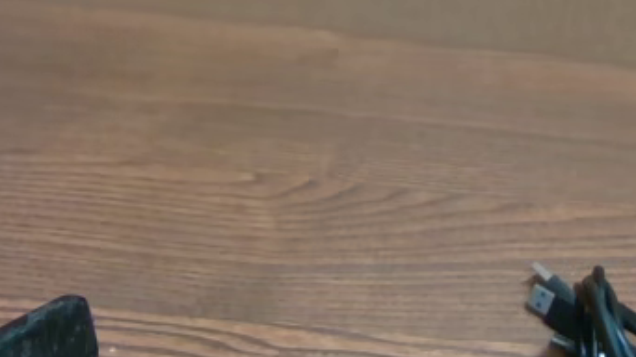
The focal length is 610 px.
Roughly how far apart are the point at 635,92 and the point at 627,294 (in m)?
0.275

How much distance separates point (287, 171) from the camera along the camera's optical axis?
0.410m

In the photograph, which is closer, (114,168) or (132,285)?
(132,285)

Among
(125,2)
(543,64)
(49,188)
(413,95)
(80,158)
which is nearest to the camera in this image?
(49,188)

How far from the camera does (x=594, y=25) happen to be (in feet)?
1.849

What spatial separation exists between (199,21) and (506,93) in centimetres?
31.0

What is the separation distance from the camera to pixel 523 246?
35.6 cm

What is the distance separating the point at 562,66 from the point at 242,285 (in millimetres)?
397

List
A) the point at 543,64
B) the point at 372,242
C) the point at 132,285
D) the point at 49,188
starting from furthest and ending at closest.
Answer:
the point at 543,64 > the point at 49,188 > the point at 372,242 > the point at 132,285

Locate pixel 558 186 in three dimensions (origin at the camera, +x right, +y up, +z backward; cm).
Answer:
(16.7, -0.6, -40.3)

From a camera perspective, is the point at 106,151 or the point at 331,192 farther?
the point at 106,151

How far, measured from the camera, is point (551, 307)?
1.013ft

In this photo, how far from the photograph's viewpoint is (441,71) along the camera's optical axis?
1.781ft

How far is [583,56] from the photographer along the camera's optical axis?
0.583 m

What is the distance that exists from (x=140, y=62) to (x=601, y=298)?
419 mm

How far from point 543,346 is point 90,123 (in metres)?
0.338

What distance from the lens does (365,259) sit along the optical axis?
1.135 feet

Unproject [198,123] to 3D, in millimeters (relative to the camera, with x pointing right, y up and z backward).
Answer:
(-86, 41, -457)

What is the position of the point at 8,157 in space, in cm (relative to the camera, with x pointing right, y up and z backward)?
(-19.7, 1.5, -41.7)

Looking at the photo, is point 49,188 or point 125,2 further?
point 125,2

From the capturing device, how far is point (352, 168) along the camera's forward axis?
41.6 cm

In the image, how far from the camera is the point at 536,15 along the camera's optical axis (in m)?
0.567

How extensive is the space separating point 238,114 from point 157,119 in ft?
0.191
